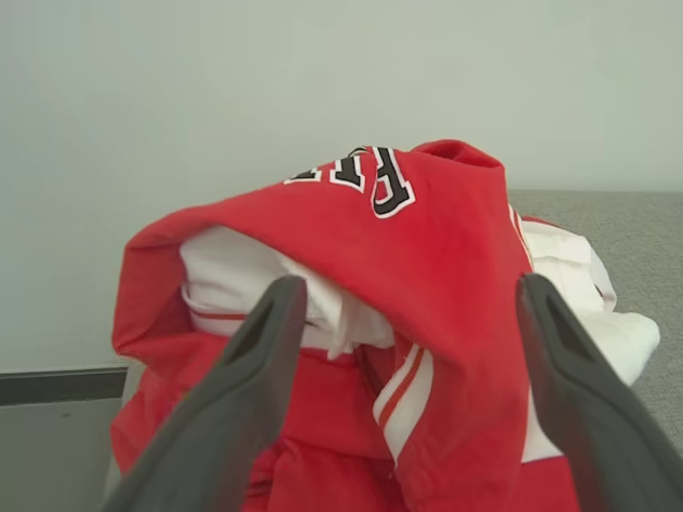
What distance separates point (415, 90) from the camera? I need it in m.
0.441 metres or so.

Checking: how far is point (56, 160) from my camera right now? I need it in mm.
That's 478 millimetres.

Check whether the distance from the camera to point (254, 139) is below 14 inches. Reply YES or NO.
NO

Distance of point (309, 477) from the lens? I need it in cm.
Roughly 17.3 centimetres from the viewpoint.

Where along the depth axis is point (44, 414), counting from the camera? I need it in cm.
Around 64.3 centimetres.

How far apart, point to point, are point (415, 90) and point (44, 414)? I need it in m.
That's roughly 0.540 metres.

